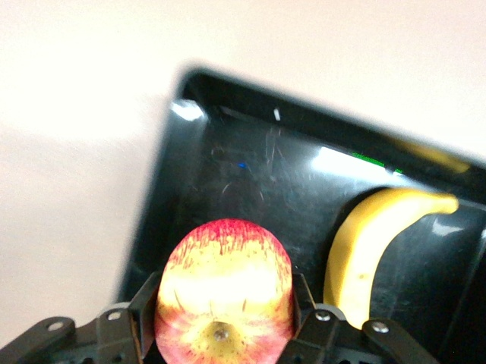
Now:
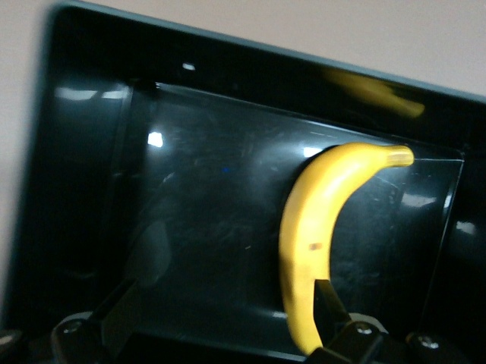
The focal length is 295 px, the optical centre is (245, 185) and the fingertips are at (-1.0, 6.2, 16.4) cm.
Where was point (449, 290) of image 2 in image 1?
[471, 324]
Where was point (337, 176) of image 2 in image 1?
[389, 218]
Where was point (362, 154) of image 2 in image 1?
[413, 201]
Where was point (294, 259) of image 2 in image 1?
[343, 285]
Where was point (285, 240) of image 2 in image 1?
[333, 267]
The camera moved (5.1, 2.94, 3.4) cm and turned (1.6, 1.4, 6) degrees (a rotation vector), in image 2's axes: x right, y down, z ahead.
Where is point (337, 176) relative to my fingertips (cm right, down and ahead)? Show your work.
In image 1: (389, 218)
Lens distortion: small
With the camera's turn undone = (389, 218) rotated by (-1.6, -1.4, -6) degrees = (384, 211)
Parallax in x = 384 − 337 = 47 px
Pixels from centre = 384 − 245 = 139 px
Depth = (focal length × move right − pixels from centre × move ahead) / parallax = (295 × 5.1 − 139 × 3.4) / 47 = (1504.5 − 472.6) / 47 = 1031.9 / 47 = 22.0 cm
Right of the camera = (x − centre x) × depth / focal length = (337 − 245) × 22.0 / 295 = 6.9 cm
Down from the camera = (y − centre y) × depth / focal length = (176 − 185) × 22.0 / 295 = -0.7 cm
From the fingertips = (right, down, depth) − fingertips = (6.9, -0.7, 22.0) − (-1.0, 6.2, 16.4) = (7.9, -6.9, 5.6) cm
If I closed now, would that point be between the fingertips? no
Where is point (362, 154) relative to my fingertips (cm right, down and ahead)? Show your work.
In image 1: (413, 201)
Lens distortion: small
With the camera's turn undone = (413, 201) rotated by (-1.6, -1.4, -6) degrees = (405, 192)
Parallax in x = 405 − 362 = 43 px
Pixels from centre = 405 − 245 = 160 px
Depth = (focal length × move right − pixels from centre × move ahead) / parallax = (295 × 5.1 − 160 × 3.4) / 43 = (1504.5 − 544) / 43 = 960.5 / 43 = 22.3 cm
Right of the camera = (x − centre x) × depth / focal length = (362 − 245) × 22.3 / 295 = 8.8 cm
Down from the camera = (y − centre y) × depth / focal length = (154 − 185) × 22.3 / 295 = -2.3 cm
From the fingertips = (right, down, depth) − fingertips = (8.8, -2.3, 22.3) − (-1.0, 6.2, 16.4) = (9.8, -8.5, 5.9) cm
If I closed now, would that point be between the fingertips? no
